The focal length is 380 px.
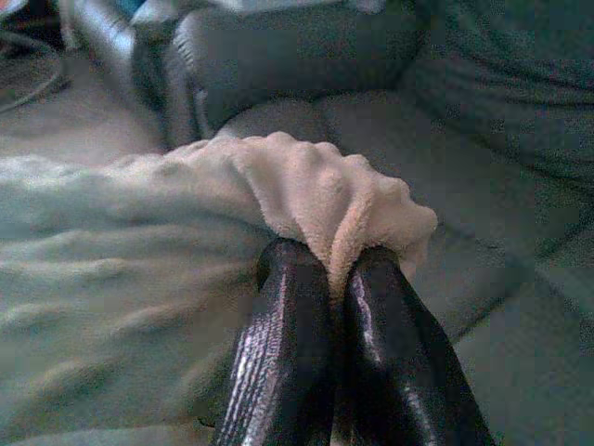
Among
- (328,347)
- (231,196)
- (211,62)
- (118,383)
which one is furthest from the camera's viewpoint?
(211,62)

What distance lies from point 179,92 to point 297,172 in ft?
3.081

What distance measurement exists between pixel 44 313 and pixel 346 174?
0.263 feet

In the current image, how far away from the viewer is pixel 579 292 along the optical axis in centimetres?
53.5

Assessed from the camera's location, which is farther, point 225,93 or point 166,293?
point 225,93

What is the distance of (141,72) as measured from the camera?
103.1 cm

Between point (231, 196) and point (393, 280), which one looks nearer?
point (393, 280)

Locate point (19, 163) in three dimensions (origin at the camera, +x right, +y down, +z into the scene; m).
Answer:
(-0.097, -0.019, 0.131)

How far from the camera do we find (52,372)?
7.9 centimetres

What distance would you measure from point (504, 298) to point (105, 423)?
0.539 metres

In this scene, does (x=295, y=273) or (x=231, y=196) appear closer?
(x=295, y=273)

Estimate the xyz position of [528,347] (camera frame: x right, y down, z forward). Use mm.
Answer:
(275, 153, 455)

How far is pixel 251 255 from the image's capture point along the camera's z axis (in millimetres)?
104

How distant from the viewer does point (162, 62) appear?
0.909m

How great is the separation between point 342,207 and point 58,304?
0.070 meters

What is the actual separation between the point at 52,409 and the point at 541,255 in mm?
663

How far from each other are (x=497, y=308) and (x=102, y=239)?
1.686 ft

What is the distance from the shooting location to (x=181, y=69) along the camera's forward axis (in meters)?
0.719

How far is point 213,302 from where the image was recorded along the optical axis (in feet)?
0.324

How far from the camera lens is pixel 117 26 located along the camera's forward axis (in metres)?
1.108

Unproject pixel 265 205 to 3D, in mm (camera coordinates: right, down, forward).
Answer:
(-8, -3, 94)

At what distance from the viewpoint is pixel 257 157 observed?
104 mm

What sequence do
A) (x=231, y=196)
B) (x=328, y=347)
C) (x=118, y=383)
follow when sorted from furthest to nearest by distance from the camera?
(x=231, y=196)
(x=118, y=383)
(x=328, y=347)
